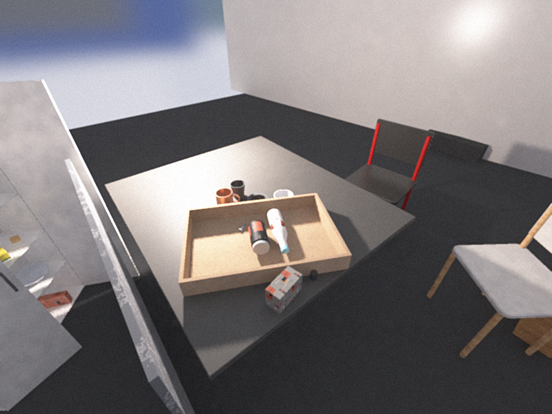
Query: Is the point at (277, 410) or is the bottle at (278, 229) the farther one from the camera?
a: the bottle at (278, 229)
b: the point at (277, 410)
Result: b
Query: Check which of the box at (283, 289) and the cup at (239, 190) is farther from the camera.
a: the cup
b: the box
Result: a
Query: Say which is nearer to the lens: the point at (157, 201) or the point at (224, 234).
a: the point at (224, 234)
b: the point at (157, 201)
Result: a
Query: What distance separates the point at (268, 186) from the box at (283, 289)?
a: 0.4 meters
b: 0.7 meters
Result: b
